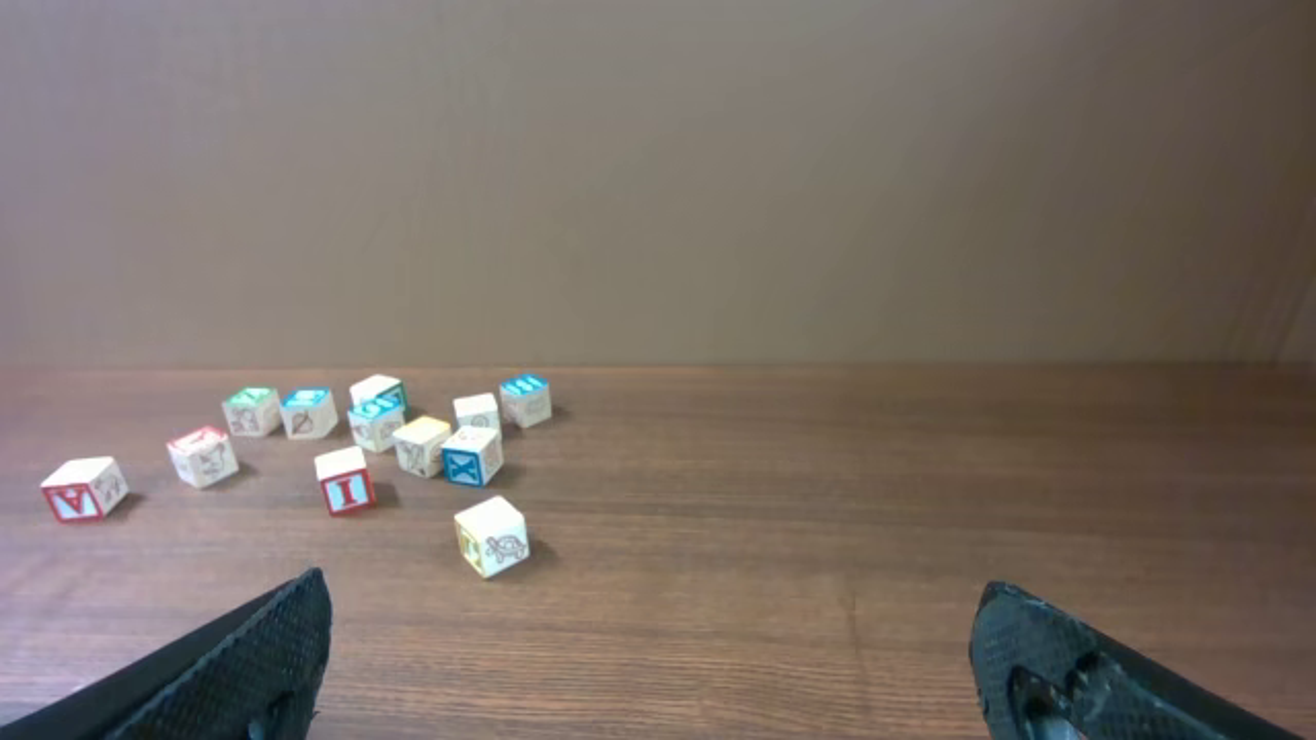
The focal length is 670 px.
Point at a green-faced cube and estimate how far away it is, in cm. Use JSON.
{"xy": [253, 418], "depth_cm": 53.3}
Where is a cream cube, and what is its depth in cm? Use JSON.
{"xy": [202, 459], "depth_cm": 46.9}
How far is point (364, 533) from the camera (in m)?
0.42
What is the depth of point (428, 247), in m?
0.61
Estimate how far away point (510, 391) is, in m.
0.53
